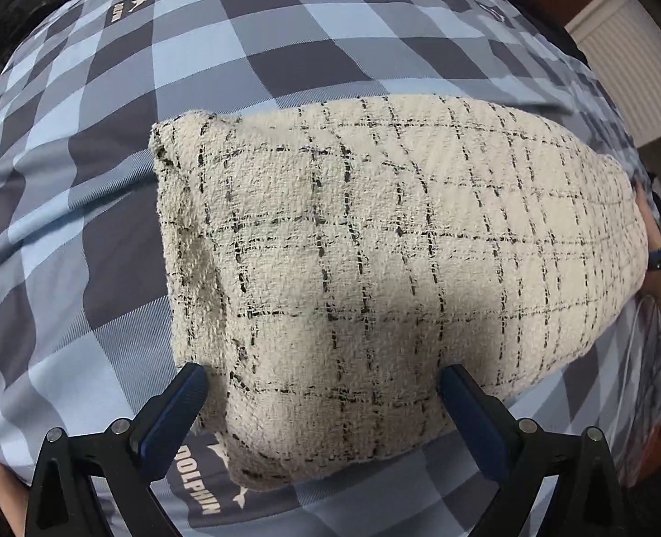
distance from camera to the surface at (x=467, y=202) (centimeters)	11.0
range to the surface at (x=460, y=309) (centimeters)	10.4
the surface at (x=266, y=254) camera range (centimeters)	9.7
3D distance between the surface at (x=406, y=163) and the surface at (x=513, y=262) (centimeters)	6.6
lens-to-surface at (x=262, y=275) distance (centimeters)	9.7
